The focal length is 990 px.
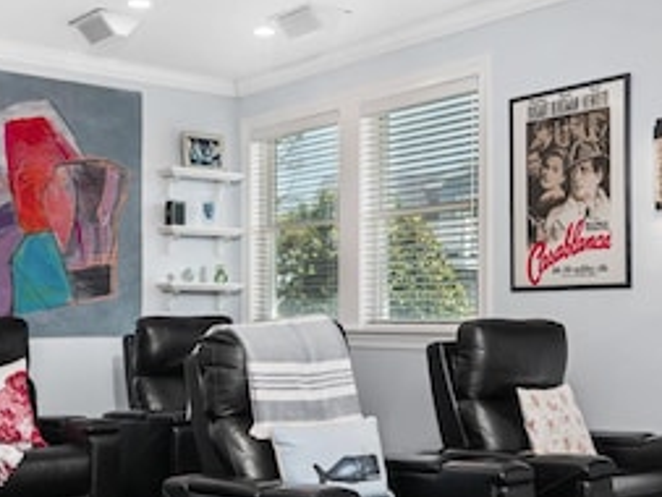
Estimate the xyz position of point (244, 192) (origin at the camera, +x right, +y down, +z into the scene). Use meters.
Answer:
(-0.61, -0.38, 6.96)

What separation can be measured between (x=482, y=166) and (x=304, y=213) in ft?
5.18

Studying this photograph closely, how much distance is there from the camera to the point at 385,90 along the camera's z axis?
589cm

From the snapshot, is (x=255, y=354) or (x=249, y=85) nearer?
(x=255, y=354)

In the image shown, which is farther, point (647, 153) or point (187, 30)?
point (187, 30)

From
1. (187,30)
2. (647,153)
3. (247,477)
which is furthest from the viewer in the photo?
(187,30)

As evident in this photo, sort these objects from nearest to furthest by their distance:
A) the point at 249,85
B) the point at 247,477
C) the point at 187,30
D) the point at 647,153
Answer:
the point at 247,477 < the point at 647,153 < the point at 187,30 < the point at 249,85

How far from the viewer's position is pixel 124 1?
5201 millimetres

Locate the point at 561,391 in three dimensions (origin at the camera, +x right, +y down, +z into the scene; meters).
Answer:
(0.97, 0.61, 4.23)

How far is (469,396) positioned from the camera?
4.09m

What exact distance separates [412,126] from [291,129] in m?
1.06

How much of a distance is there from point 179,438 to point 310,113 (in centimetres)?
236

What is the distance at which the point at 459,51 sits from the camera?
5489 mm

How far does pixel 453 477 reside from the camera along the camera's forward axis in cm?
333

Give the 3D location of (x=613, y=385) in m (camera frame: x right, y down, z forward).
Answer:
(1.32, 0.65, 4.68)

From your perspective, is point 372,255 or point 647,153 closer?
point 647,153

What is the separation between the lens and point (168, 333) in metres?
5.61

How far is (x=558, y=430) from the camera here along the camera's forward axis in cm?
406

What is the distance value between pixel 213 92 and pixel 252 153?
0.49 meters

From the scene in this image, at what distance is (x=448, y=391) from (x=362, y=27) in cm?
246

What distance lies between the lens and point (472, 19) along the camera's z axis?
5400 millimetres

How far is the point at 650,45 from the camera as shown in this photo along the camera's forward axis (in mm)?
4642

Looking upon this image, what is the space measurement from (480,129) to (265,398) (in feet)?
8.26
